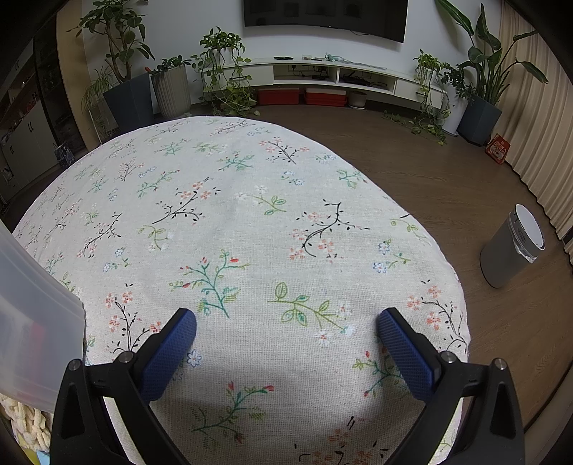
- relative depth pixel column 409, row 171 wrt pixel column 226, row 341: 0.903 metres
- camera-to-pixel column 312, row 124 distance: 1.283 metres
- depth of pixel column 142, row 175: 0.197 metres
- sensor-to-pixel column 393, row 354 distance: 0.086 metres
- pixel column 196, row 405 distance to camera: 0.084 metres
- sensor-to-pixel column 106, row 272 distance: 0.126 metres
